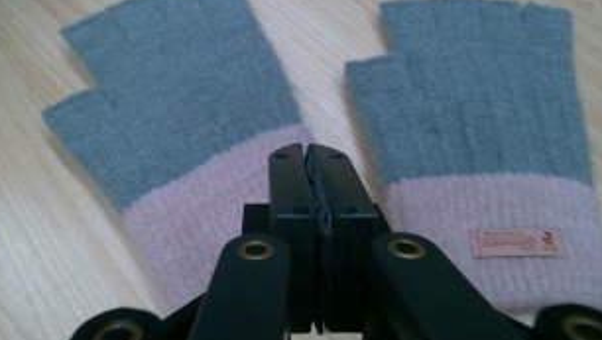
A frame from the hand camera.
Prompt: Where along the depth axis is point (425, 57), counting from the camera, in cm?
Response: 20.4

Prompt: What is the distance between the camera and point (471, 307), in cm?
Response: 6.0

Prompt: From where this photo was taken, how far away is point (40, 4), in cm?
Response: 21.5

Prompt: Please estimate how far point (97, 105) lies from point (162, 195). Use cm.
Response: 5.6

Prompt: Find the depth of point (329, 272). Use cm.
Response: 7.7

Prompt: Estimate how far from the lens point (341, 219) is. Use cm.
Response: 7.5

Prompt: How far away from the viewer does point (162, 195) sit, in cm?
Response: 17.2

